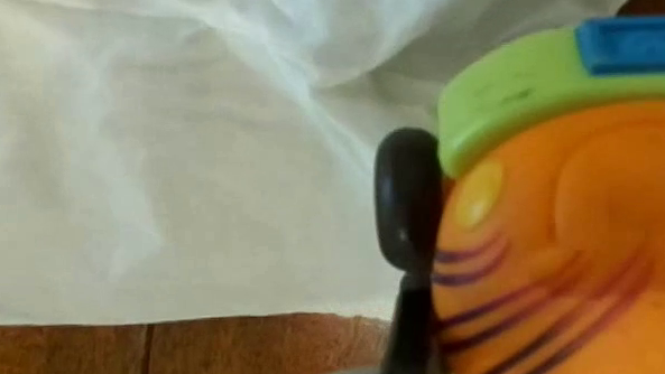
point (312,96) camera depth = 0.195m
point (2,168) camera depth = 0.224m
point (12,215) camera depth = 0.231m
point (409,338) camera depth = 0.135m
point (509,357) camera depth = 0.125m
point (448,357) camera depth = 0.136m
